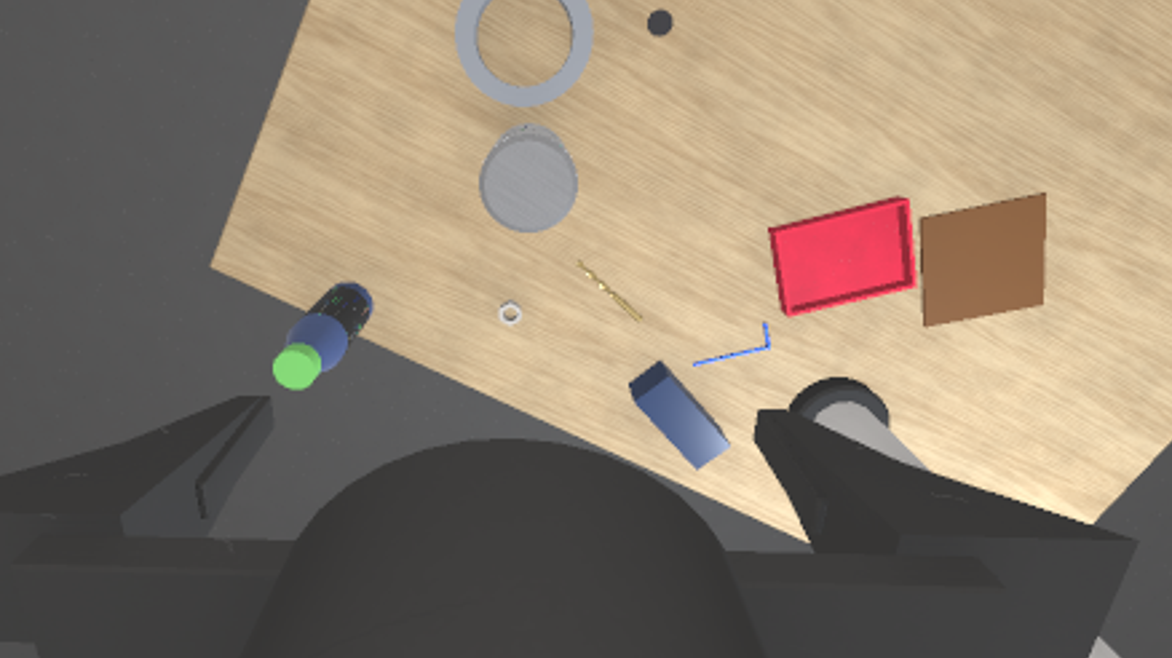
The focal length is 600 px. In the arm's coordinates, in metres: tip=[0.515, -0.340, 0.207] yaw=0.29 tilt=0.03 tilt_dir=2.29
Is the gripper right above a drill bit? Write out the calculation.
Drill bit: pixel (611, 292)
Going straight down, the gripper lands at: (526, 190)
Gap right in the image: about 0.078 m
Gap up in the image: about -0.111 m
Image right, in the arm's axes = (cos(yaw), sin(yaw)) = (cos(0.29), sin(0.29)) = (0.958, 0.286)
Image up, in the arm's axes = (-sin(yaw), cos(yaw)) = (-0.286, 0.958)
Move = gap right * image right + gap up * image up = 0.078 * (0.958, 0.286) + (-0.111) * (-0.286, 0.958) = (0.106, -0.084) m
New position = tip + move = (0.515, -0.340) + (0.106, -0.084) = (0.621, -0.424) m
Length of the move = sqrt(0.106^2 + (-0.084)^2) = 0.135 m
Lined up (within 0.02 m)? 0.135 >= 0.02, so no
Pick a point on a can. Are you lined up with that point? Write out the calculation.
Can: pixel (528, 180)
Going straight down, the gripper lands at: (526, 190)
Gap right in the image: about 0.001 m
Gap up in the image: about 0.006 m
Image right, in the arm's axes = (cos(yaw), sin(yaw)) = (cos(0.29), sin(0.29)) = (0.958, 0.286)
Image up, in the arm's axes = (-sin(yaw), cos(yaw)) = (-0.286, 0.958)
Move = gap right * image right + gap up * image up = 0.001 * (0.958, 0.286) + 0.006 * (-0.286, 0.958) = (-0.001, 0.006) m
New position = tip + move = (0.515, -0.340) + (-0.001, 0.006) = (0.514, -0.334) m
Length of the move = sqrt((-0.001)^2 + 0.006^2) = 0.006 m
Lined up (within 0.02 m)? 0.006 < 0.02, so yes
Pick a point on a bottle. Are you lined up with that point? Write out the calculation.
Bottle: pixel (322, 335)
Going straight down, the gripper lands at: (526, 190)
Gap right in the image: about -0.149 m
Gap up in the image: about -0.116 m
Image right, in the arm's axes = (cos(yaw), sin(yaw)) = (cos(0.29), sin(0.29)) = (0.958, 0.286)
Image up, in the arm's axes = (-sin(yaw), cos(yaw)) = (-0.286, 0.958)
Move = gap right * image right + gap up * image up = -0.149 * (0.958, 0.286) + (-0.116) * (-0.286, 0.958) = (-0.110, -0.154) m
New position = tip + move = (0.515, -0.340) + (-0.110, -0.154) = (0.405, -0.494) m
Length of the move = sqrt((-0.110)^2 + (-0.154)^2) = 0.189 m
Lined up (within 0.02 m)? 0.189 >= 0.02, so no
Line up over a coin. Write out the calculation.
Coin: pixel (659, 22)
Going straight down, the gripper lands at: (526, 190)
Gap right in the image: about 0.101 m
Gap up in the image: about 0.116 m
Image right, in the arm's axes = (cos(yaw), sin(yaw)) = (cos(0.29), sin(0.29)) = (0.958, 0.286)
Image up, in the arm's axes = (-sin(yaw), cos(yaw)) = (-0.286, 0.958)
Move = gap right * image right + gap up * image up = 0.101 * (0.958, 0.286) + 0.116 * (-0.286, 0.958) = (0.064, 0.140) m
New position = tip + move = (0.515, -0.340) + (0.064, 0.140) = (0.579, -0.200) m
Length of the move = sqrt(0.064^2 + 0.140^2) = 0.154 m
Already lined up (within 0.02 m)? 0.154 >= 0.02, so no
